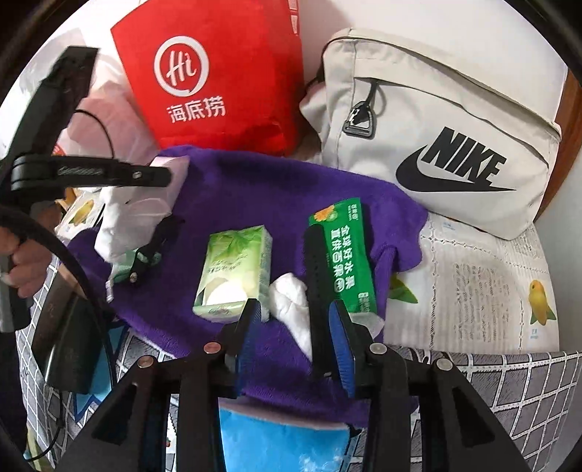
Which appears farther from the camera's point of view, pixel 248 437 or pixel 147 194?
pixel 147 194

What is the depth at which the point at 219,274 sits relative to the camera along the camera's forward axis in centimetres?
16.4

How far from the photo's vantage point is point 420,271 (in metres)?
0.184

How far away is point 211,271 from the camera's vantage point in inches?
6.65

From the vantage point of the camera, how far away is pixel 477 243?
196mm

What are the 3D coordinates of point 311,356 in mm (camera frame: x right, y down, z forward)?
(13, 78, 132)

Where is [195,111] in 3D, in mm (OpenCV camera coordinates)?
(-122, -161, 240)

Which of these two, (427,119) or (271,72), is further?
(271,72)

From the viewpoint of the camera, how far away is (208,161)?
0.271 m

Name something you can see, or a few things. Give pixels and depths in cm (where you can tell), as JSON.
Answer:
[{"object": "pale green tissue pack", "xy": [235, 269], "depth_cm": 16.2}, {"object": "green wet-wipe packet", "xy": [345, 255], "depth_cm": 17.4}, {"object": "grey Nike bag", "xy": [437, 137], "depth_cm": 16.4}, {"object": "checked bedcover", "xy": [511, 384]}, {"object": "black strap", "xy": [316, 284], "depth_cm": 16.5}, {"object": "crumpled white tissue", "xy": [290, 299], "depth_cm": 15.8}]

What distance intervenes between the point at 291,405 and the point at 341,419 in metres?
0.030

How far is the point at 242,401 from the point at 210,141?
0.295 metres

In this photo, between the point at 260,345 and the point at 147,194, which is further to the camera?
the point at 147,194

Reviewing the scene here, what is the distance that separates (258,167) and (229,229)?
0.263 ft

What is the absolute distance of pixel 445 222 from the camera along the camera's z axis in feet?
0.705

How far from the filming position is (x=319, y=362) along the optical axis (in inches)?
5.00

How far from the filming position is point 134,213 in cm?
21.1

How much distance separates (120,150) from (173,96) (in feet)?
0.468
